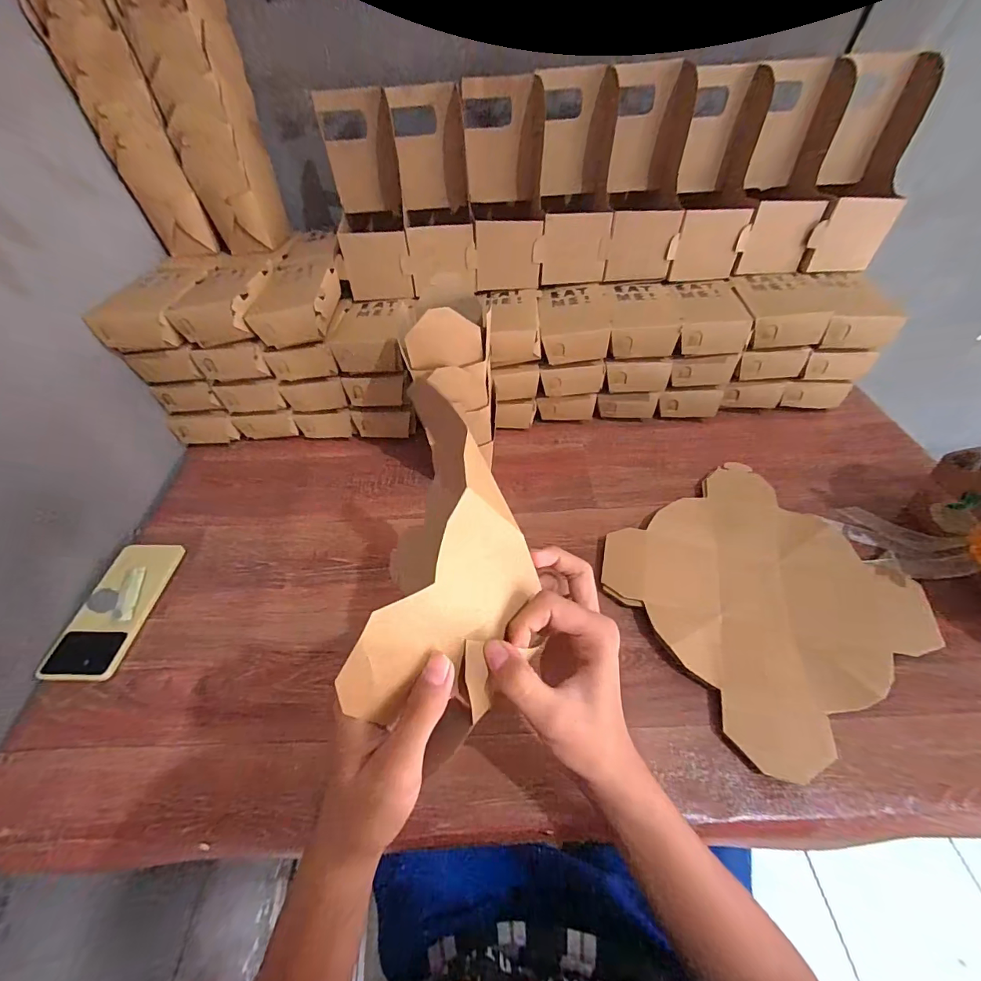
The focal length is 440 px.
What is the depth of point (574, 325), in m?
0.598
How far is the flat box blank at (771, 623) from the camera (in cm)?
46.4
